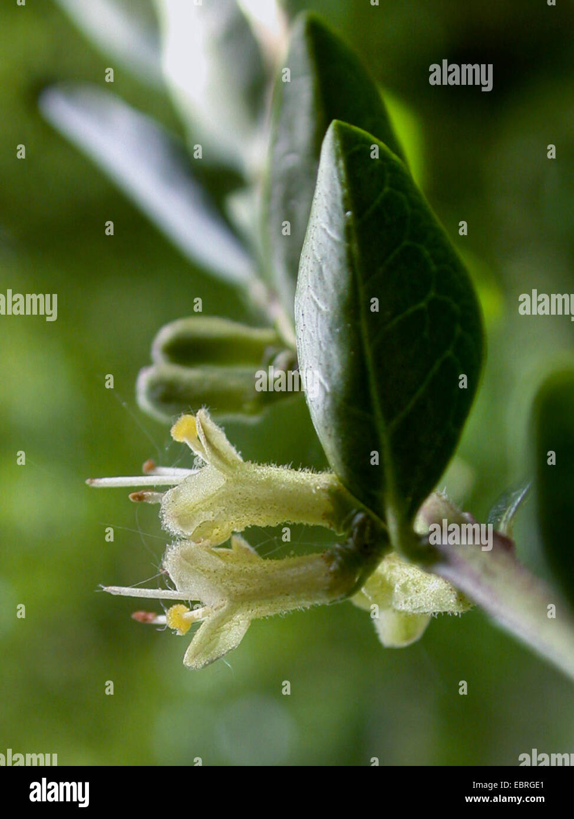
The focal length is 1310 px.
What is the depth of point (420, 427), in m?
0.06
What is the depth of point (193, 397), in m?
0.08
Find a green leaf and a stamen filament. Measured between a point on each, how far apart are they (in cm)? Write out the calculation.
Green leaf: pixel (391, 342), depth ~ 6.1 cm
Stamen filament: pixel (138, 481), depth ~ 7.0 cm
Gap in the image plane ~ 1.5 cm
Depth gap = 7.0 - 6.1 = 0.9 cm
Straight-line distance = sqrt(gap in the image plane**2 + depth gap**2) = sqrt(1.5**2 + 0.9**2) = 1.7 cm
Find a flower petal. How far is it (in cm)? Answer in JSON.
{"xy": [216, 636], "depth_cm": 6.6}
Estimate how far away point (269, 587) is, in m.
0.06
